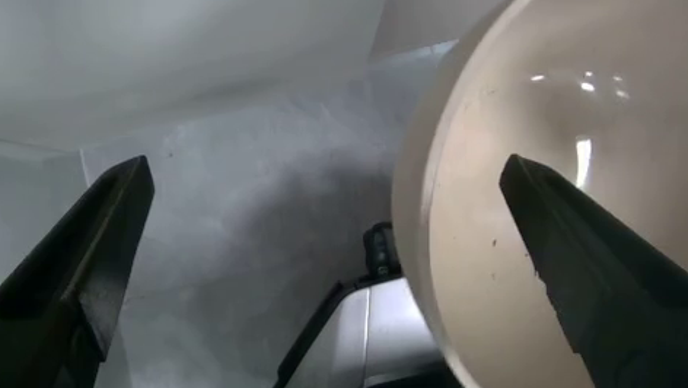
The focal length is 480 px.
Input: what is distance of the spot at (308, 168) to the camera
[inches] Roughly is fine.
Output: 26 inches
Input: What depth does the camera see the spot at (249, 121) at in inches? Roughly is fine.
Output: 26 inches
Input: I'm wondering how far the spot at (130, 129) is from the spot at (37, 48). [inches] Roughly is fine.
Output: 12 inches
Input: camera to the spot at (130, 129) distance pls
[inches] Roughly is fine.
Output: 23 inches
Input: Which of the two, the spot at (24, 114) or the spot at (37, 48), is further from the camera?
Output: The spot at (24, 114)
Input: Give the depth of the spot at (330, 86) relative to the camera. [inches] Roughly is fine.
Output: 26 inches
Input: Less than 10 inches between the lens and the spot at (401, 78)? True or false?
Output: False
